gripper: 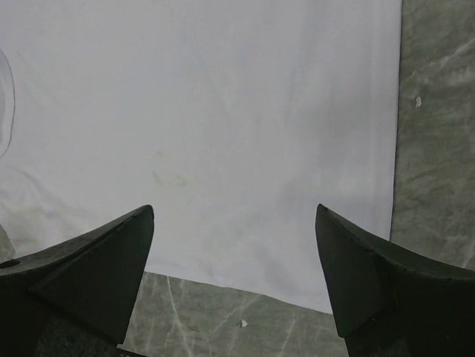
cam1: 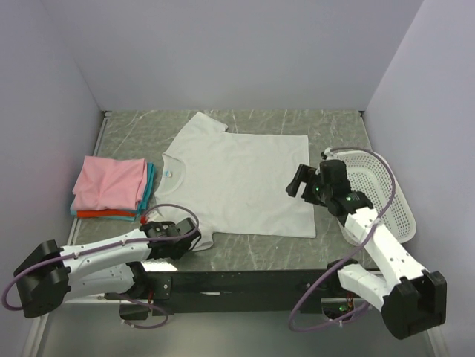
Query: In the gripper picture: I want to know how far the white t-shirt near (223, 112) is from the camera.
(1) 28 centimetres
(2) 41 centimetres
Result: 1
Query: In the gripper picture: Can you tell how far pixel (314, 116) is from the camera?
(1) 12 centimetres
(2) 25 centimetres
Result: 2
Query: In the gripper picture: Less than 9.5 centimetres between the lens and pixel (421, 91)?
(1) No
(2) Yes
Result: 1
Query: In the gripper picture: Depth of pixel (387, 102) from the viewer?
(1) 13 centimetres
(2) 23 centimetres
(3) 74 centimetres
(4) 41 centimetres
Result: 2
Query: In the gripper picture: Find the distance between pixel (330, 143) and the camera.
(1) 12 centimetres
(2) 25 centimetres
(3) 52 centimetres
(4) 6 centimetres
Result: 2
